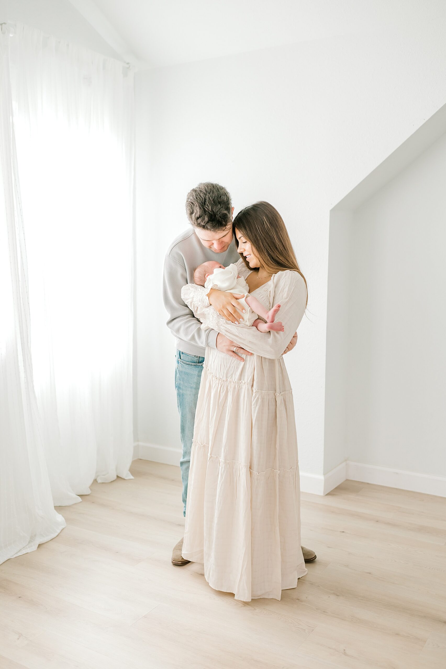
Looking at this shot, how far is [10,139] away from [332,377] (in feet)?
6.83

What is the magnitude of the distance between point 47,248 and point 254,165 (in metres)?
1.27

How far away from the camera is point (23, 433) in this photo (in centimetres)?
253

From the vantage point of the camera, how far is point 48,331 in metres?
2.80

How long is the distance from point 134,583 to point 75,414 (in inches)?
45.0

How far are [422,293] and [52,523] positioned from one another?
91.4 inches

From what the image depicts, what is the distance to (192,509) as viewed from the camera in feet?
7.18

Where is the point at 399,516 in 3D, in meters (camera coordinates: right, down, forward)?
(0.93, 0.96, 2.82)

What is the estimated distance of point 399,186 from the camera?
3035 mm

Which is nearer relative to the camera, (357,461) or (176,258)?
(176,258)

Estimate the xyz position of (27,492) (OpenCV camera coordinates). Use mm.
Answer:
(-928, 754, 2547)

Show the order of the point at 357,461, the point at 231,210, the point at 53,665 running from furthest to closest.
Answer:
1. the point at 357,461
2. the point at 231,210
3. the point at 53,665

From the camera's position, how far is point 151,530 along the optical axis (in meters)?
2.66

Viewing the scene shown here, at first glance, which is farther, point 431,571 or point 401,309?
point 401,309

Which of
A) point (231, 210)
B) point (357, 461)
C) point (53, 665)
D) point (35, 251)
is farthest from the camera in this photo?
point (357, 461)

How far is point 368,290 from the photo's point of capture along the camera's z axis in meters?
3.20

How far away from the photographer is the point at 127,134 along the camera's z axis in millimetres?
3330

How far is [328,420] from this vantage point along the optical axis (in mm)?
3109

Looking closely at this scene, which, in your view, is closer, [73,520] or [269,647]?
[269,647]

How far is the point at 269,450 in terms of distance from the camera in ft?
6.67

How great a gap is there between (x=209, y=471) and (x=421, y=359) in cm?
160

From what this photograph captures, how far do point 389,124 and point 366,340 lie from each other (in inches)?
47.9

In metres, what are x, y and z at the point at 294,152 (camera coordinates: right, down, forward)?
(0.40, -1.02, 3.00)
